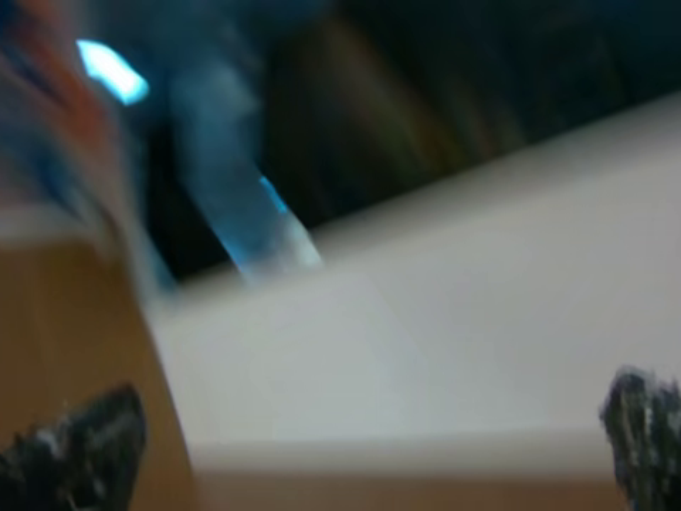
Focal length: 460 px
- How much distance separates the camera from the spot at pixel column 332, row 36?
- Roughly 30.6 inches from the viewpoint.
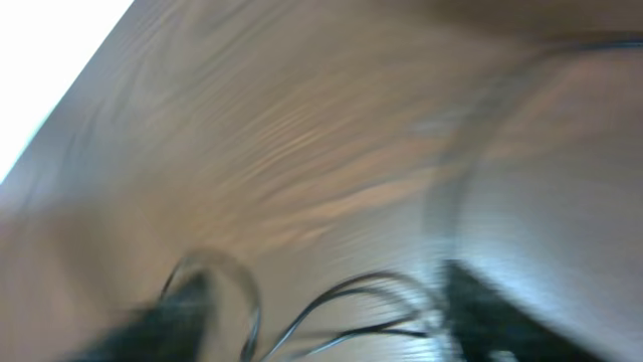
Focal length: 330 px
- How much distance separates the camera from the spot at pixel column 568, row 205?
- Roughly 8.1 inches from the viewpoint.
